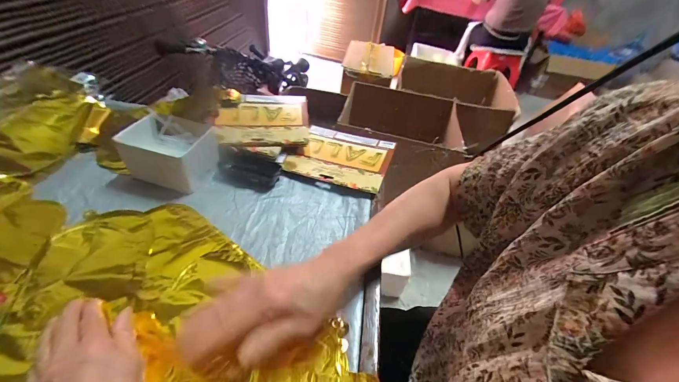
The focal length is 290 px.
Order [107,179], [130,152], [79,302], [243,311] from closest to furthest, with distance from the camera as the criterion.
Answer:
[243,311] < [79,302] < [130,152] < [107,179]

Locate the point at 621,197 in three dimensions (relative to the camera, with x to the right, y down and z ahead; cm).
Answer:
(20.9, 0.5, 21.3)

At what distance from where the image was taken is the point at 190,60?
0.953 m

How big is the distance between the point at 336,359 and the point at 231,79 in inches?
40.73

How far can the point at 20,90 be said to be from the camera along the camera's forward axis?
55.9cm

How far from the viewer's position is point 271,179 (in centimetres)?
51.5

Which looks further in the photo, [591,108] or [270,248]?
[270,248]

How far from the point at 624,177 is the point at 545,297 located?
10.4 cm

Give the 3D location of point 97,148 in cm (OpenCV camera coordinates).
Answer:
(-44.9, -7.9, 53.2)

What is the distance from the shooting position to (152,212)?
1.440ft

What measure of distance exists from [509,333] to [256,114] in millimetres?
541

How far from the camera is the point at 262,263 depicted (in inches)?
15.64

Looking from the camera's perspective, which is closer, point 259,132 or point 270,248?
point 270,248

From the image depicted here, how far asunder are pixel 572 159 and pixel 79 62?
121.3cm

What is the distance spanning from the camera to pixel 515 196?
30.0cm

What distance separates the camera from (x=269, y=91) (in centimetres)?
154.0

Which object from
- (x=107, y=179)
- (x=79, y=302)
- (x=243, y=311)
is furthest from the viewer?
(x=107, y=179)

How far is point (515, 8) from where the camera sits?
2.088 m

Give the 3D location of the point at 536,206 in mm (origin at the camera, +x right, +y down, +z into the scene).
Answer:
(190, 15, 278)

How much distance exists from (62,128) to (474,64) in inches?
96.83

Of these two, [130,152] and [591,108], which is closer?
[591,108]

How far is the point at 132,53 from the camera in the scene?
2.908ft

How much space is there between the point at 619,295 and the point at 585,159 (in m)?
0.126
